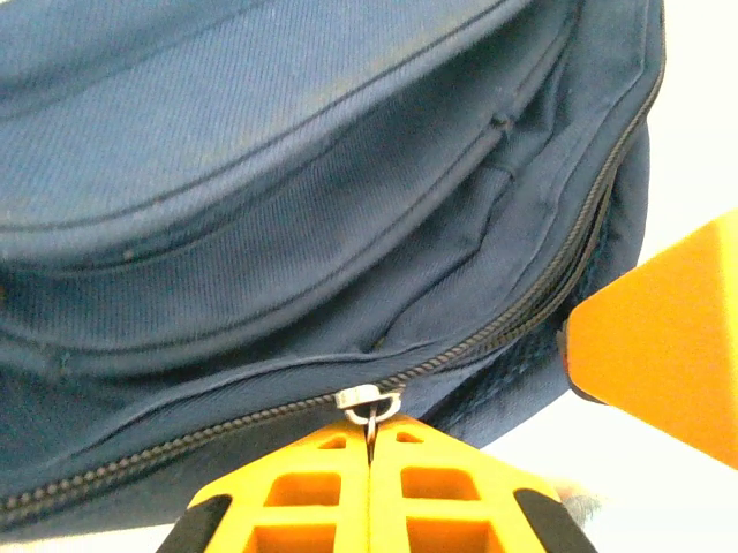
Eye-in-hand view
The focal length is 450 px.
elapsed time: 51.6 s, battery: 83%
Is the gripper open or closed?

The gripper looks closed, with its two yellow fingers together at the zipper pull.

Tell me the distance from the viewpoint to the backpack seen at (290, 207).

Somewhere near 4.2 inches.

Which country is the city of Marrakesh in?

Morocco

Distance from pixel (359, 95) to the backpack seen at (290, 207)?

About 1.2 inches.

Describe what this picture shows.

A yellow gripper is at the metal zipper pull of a dark blue fabric bag that lies against a white background, with an orange object at the right edge.

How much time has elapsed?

The elapsed time is 51.6 s.

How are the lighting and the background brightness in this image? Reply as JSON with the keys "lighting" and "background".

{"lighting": "bright", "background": "very bright, washed-out white"}

